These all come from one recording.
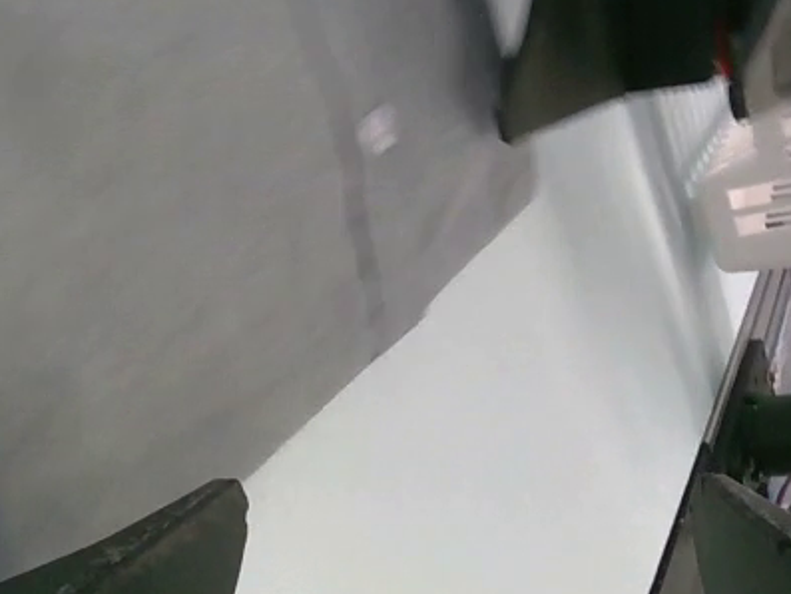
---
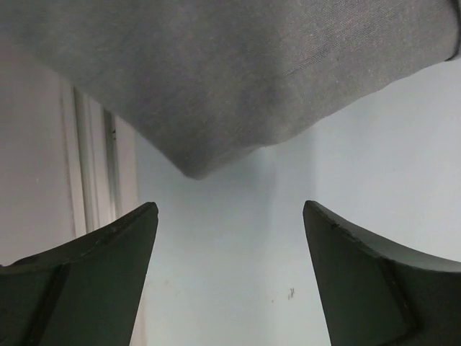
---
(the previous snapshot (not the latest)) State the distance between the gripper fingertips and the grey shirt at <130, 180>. About 3.8 inches from the grey shirt at <130, 180>.
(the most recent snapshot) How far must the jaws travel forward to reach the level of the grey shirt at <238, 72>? 0.9 inches along the approach axis.
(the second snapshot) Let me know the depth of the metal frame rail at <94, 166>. Around 7.5 inches.
